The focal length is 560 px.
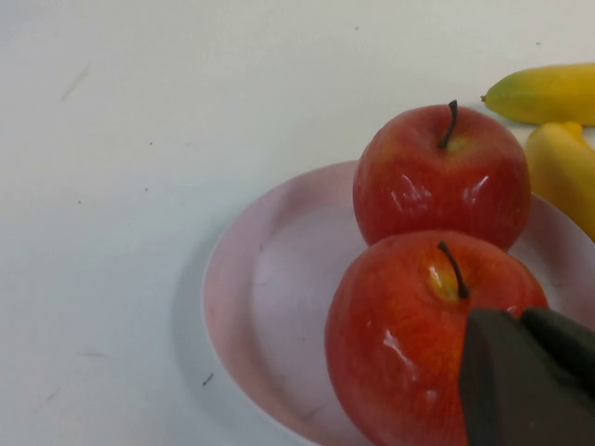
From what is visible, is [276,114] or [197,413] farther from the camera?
[276,114]

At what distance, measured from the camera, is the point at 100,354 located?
26.4 cm

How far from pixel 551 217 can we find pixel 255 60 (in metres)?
0.283

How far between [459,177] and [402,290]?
0.215ft

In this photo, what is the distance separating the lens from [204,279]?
0.883ft

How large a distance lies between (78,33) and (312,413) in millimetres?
455

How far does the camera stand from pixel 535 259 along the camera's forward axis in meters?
0.284

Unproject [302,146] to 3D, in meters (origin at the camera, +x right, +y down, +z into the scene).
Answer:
(0.006, -0.057, 0.377)

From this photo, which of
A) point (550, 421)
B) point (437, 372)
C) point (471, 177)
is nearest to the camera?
point (550, 421)

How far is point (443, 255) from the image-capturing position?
19.1cm

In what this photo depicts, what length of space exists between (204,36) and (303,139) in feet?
0.649

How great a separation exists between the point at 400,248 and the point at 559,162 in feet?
0.490

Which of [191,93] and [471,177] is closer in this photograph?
[471,177]

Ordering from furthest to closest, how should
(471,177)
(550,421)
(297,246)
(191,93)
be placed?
(191,93), (297,246), (471,177), (550,421)

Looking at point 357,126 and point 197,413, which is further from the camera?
point 357,126

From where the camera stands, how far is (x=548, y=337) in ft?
0.322

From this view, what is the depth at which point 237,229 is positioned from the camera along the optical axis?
0.965 feet

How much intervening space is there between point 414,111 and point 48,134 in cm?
28.1

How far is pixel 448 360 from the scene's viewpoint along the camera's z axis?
165 millimetres

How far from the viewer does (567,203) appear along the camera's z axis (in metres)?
0.294

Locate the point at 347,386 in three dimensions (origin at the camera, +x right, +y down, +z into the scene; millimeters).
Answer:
(18, 53, 189)

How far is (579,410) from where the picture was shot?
71 millimetres

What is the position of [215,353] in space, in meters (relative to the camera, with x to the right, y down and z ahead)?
(-0.033, 0.052, 0.237)
